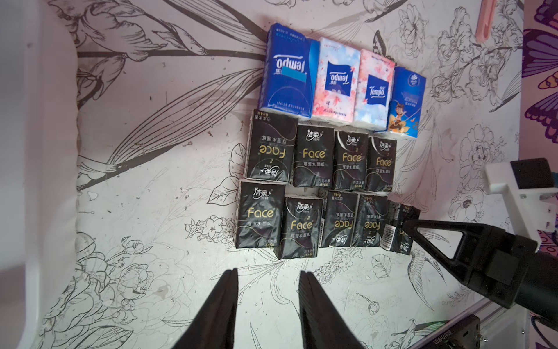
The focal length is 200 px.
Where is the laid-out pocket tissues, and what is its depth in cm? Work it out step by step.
Pixel: (314, 159)
Endpoints: (311, 187), (316, 126)
Apparent span = √((316 − 311)² + (187 − 126)²) = 61 px
Real span ≈ 6.1 cm
Depth = focal length × real span ÷ apparent span = 200 × 6.1 ÷ 61 = 20.0 cm
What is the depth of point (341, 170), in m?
0.22
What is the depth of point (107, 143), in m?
0.16
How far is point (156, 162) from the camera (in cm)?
17.8
